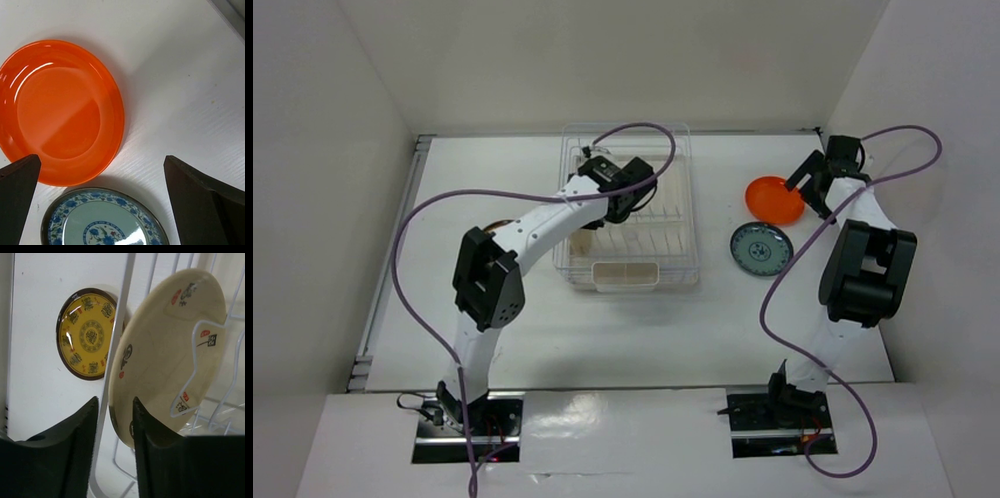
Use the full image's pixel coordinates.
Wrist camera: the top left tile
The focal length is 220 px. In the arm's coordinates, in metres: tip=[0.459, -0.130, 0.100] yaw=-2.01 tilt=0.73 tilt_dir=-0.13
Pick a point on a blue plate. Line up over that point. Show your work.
Blue plate: pixel (104, 235)
Spot straight below the gripper: (122, 140)
Error right in the image: about -0.023 m
Error up in the image: about -0.117 m
Image right, in the arm's axes = (cos(yaw), sin(yaw)) = (cos(-2.01), sin(-2.01)) = (-0.425, -0.905)
Image up, in the arm's axes = (-sin(yaw), cos(yaw)) = (0.905, -0.425)
Move = error right * image right + error up * image up = -0.023 * (-0.425, -0.905) + (-0.117) * (0.905, -0.425) = (-0.096, 0.071) m
Target = tip + move = (0.459, -0.130) + (-0.096, 0.071) = (0.363, -0.059) m
Length of the move = sqrt((-0.096)^2 + 0.071^2) = 0.119 m
Lined up to begin with (within 0.02 m)? 0.119 >= 0.02, so no
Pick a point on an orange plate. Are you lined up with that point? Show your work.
Orange plate: pixel (57, 109)
Spot straight below the gripper: (122, 140)
Error right in the image: about -0.072 m
Error up in the image: about 0.028 m
Image right, in the arm's axes = (cos(yaw), sin(yaw)) = (cos(-2.01), sin(-2.01)) = (-0.425, -0.905)
Image up, in the arm's axes = (-sin(yaw), cos(yaw)) = (0.905, -0.425)
Move = error right * image right + error up * image up = -0.072 * (-0.425, -0.905) + 0.028 * (0.905, -0.425) = (0.056, 0.053) m
Target = tip + move = (0.459, -0.130) + (0.056, 0.053) = (0.515, -0.077) m
Length of the move = sqrt(0.056^2 + 0.053^2) = 0.077 m
Lined up (within 0.02 m)? 0.077 >= 0.02, so no
